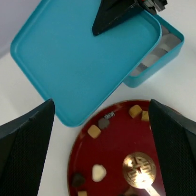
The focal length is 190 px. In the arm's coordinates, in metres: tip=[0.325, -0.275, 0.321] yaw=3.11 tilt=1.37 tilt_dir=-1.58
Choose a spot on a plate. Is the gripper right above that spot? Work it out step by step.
Plate: pixel (114, 153)
Spot straight below the gripper: (119, 155)
Gap right in the image ≈ -0.010 m
Gap up in the image ≈ 0.004 m
Image right, in the arm's axes = (cos(yaw), sin(yaw)) = (cos(3.11), sin(3.11)) = (-1.000, 0.032)
Image up, in the arm's axes = (-sin(yaw), cos(yaw)) = (-0.032, -1.000)
Move = gap right × image right + gap up × image up = -0.010 × (-1.000, 0.032) + 0.004 × (-0.032, -1.000) = (0.010, -0.004) m
New position = tip + move = (0.325, -0.275) + (0.010, -0.004) = (0.335, -0.279) m
Distance to move = √(0.010² + (-0.004)²) = 0.011 m
Lined up (within 0.02 m)? 0.011 < 0.02, so yes
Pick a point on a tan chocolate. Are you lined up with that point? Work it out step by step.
Tan chocolate: pixel (94, 131)
Spot straight below the gripper: (119, 155)
Gap right in the image ≈ -0.057 m
Gap up in the image ≈ 0.051 m
Image right, in the arm's axes = (cos(yaw), sin(yaw)) = (cos(3.11), sin(3.11)) = (-1.000, 0.032)
Image up, in the arm's axes = (-sin(yaw), cos(yaw)) = (-0.032, -1.000)
Move = gap right × image right + gap up × image up = -0.057 × (-1.000, 0.032) + 0.051 × (-0.032, -1.000) = (0.055, -0.053) m
New position = tip + move = (0.325, -0.275) + (0.055, -0.053) = (0.380, -0.328) m
Distance to move = √(0.055² + (-0.053)²) = 0.076 m
Lined up (within 0.02 m)? 0.076 ≥ 0.02, so no
